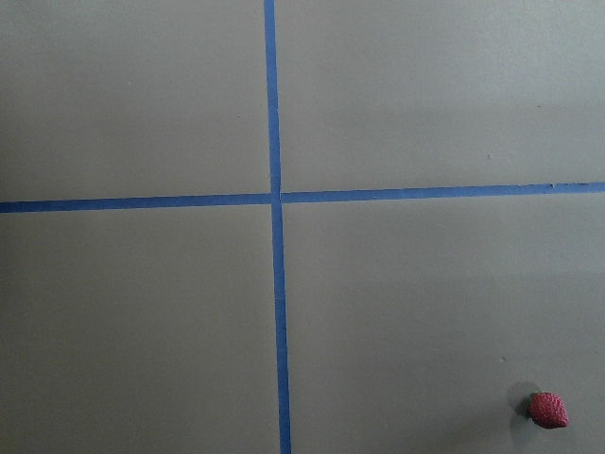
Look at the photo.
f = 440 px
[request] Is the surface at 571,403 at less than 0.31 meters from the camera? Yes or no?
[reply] No.
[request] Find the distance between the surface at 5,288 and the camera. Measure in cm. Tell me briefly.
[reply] The camera sees the surface at 5,288 at a depth of 39.6 centimeters.
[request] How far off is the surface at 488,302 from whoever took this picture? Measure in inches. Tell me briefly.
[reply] Relative to the camera, the surface at 488,302 sits at a depth of 16.3 inches.
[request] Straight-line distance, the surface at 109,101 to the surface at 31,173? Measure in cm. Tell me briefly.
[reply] Measured point to point, the surface at 109,101 and the surface at 31,173 are 9.7 centimeters apart.
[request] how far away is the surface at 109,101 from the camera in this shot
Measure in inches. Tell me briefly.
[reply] The distance from the camera to the surface at 109,101 is 16.1 inches.
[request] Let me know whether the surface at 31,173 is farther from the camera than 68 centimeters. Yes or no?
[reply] No.
